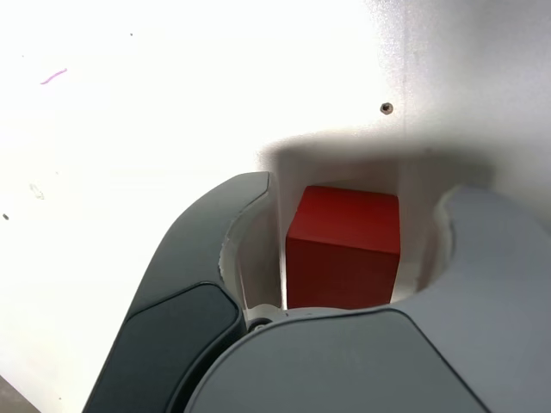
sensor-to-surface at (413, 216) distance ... 14.9 cm
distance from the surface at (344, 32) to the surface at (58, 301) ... 30.5 cm
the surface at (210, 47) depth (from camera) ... 13.5 cm
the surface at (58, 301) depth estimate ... 28.7 cm
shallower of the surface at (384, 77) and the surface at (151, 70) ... the surface at (384, 77)
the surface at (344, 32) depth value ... 11.8 cm
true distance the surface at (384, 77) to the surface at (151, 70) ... 9.8 cm
